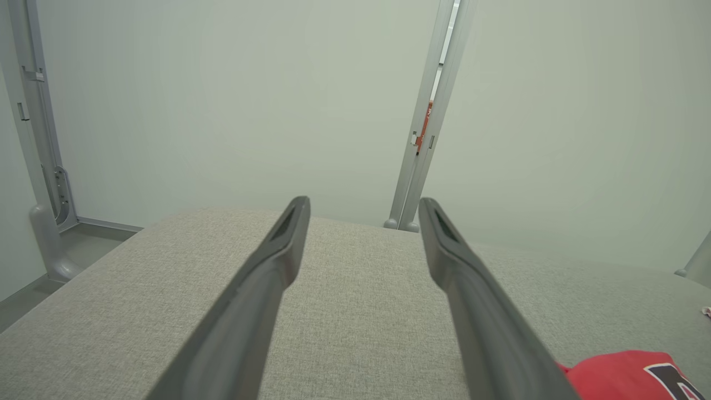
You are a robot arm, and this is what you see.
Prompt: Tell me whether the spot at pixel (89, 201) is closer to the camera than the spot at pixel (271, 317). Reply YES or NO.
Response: NO

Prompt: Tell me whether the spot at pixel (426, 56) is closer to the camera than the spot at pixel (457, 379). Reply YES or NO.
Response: NO

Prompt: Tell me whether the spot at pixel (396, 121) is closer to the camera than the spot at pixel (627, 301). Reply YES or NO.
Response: NO

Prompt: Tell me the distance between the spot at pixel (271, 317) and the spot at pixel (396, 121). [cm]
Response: 69 cm

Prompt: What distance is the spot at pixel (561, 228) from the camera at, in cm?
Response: 80 cm

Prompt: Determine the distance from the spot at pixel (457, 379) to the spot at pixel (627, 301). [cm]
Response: 36 cm

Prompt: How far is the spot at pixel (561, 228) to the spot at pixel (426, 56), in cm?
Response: 64 cm

